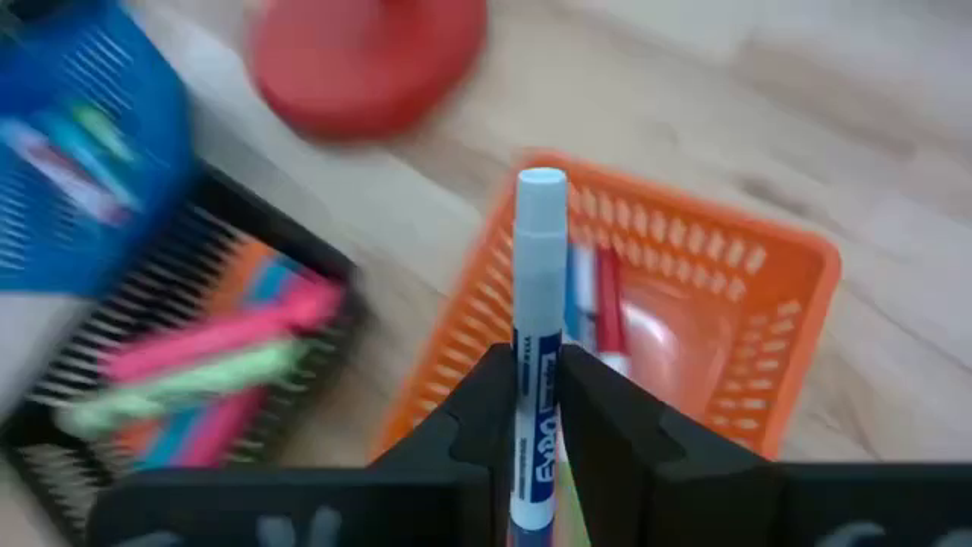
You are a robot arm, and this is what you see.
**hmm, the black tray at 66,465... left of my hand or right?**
Left, that's it.

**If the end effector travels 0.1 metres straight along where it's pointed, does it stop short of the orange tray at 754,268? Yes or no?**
No.

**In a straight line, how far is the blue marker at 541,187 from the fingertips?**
The blue marker at 541,187 is 4.1 centimetres away.

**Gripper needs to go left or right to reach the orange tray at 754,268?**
Confirmed: right.

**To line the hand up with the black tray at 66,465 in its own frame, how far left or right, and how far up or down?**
The gripper should go 19.9 centimetres to the left and 10.0 centimetres down.

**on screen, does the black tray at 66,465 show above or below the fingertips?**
In the frame, the black tray at 66,465 is below the fingertips.

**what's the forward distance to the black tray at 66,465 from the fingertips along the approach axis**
Roughly 7.7 centimetres.

